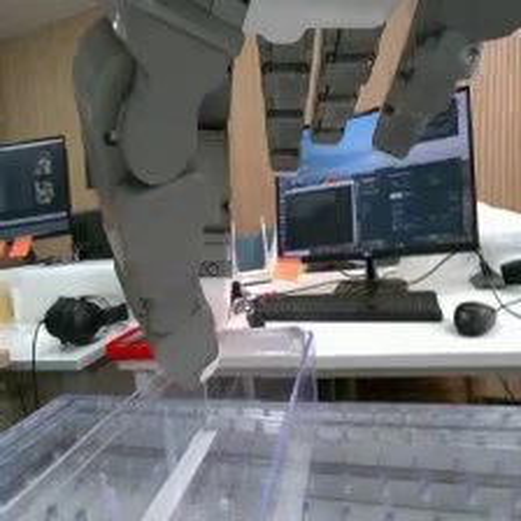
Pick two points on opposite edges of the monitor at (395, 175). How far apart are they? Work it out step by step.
True size ≈ 53.3 cm
Edge pixels: (276, 185), (473, 169)
Size in pixels = sqrt((473 - 276)^2 + (185 - 169)^2) = 198 px
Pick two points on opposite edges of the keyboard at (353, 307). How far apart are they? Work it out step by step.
True size ≈ 44.1 cm
Edge pixels: (254, 307), (438, 307)
Size in pixels = 438 - 254 = 184 px
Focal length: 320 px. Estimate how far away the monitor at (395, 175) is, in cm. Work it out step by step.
Distance from the camera = focal length * true size / size in pixels = 320 * 53.3 / 198 = 86.1 cm
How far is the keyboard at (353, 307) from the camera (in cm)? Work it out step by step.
Distance from the camera = focal length * true size / size in pixels = 320 * 44.1 / 184 = 76.7 cm
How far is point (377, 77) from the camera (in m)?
2.478
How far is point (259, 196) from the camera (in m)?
2.804
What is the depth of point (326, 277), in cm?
115.6
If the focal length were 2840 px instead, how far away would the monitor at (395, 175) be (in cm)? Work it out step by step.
Distance from the camera = focal length * true size / size in pixels = 2840 * 53.3 / 198 = 764.5 cm
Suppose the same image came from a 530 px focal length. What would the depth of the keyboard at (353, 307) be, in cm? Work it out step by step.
Distance from the camera = focal length * true size / size in pixels = 530 * 44.1 / 184 = 127.0 cm
